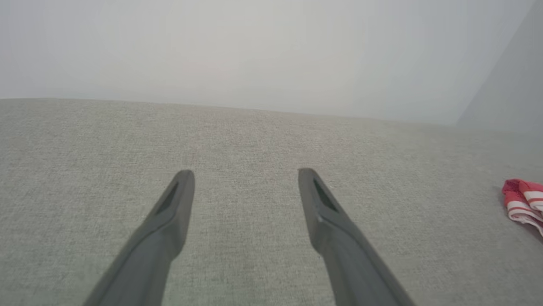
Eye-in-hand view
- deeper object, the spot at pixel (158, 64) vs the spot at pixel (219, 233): the spot at pixel (158, 64)
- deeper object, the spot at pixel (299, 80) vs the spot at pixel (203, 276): the spot at pixel (299, 80)
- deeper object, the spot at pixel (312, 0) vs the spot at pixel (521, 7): the spot at pixel (521, 7)
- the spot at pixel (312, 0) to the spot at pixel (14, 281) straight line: 536 millimeters
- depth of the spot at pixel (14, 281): 144 millimeters
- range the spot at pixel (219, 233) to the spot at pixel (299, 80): 437 millimeters
